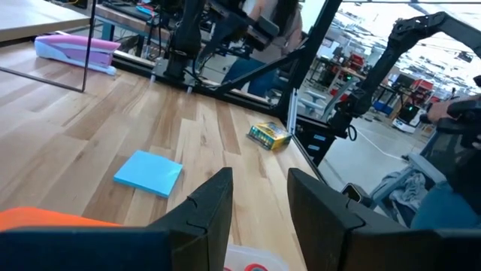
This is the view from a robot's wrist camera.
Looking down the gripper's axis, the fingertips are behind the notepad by 9 inches.
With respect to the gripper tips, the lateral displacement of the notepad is 6 inches left.
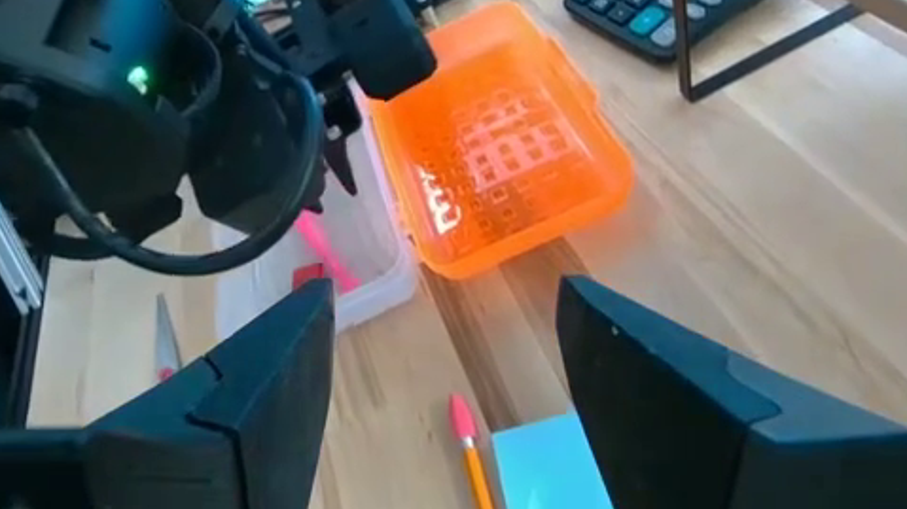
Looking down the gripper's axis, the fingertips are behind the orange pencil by 6 inches.
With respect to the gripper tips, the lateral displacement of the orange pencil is 1 inch right.
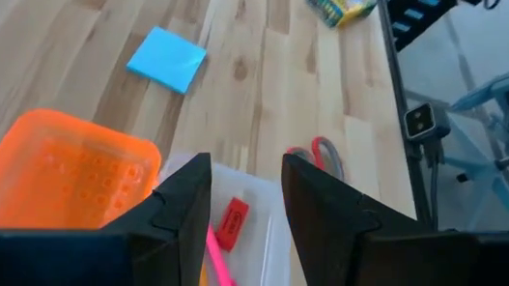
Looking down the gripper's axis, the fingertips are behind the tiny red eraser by 7 inches.
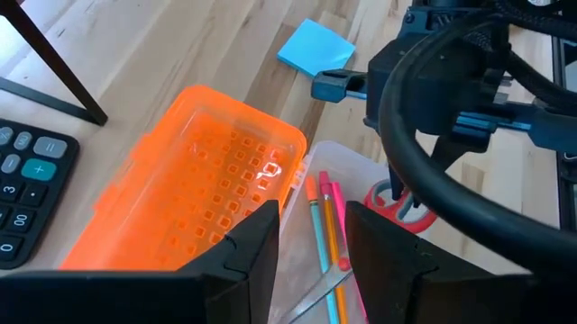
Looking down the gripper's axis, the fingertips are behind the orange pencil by 8 inches.
